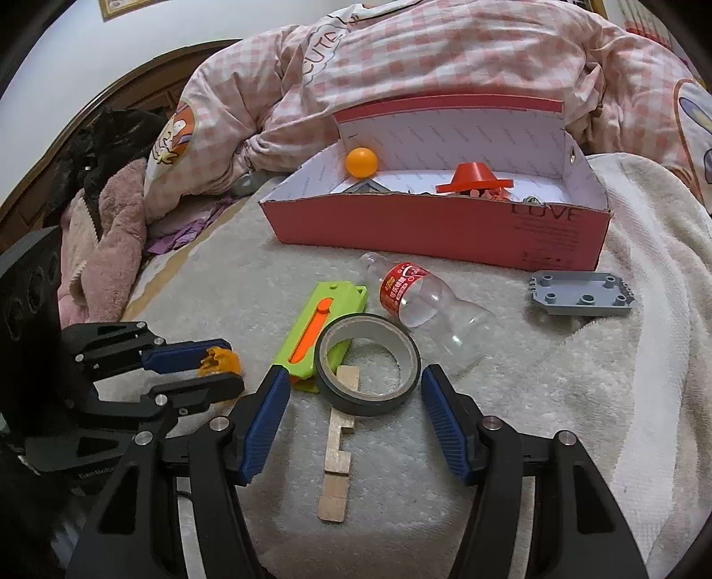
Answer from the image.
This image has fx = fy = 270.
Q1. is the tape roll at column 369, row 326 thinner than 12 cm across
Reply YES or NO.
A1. YES.

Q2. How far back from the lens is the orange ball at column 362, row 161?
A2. Approx. 29.9 cm.

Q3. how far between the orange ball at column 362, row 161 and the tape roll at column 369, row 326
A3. Approx. 24.1 cm.

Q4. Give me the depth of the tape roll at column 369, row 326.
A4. Approx. 13.6 cm.

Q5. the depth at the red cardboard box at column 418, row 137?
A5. Approx. 27.0 cm.

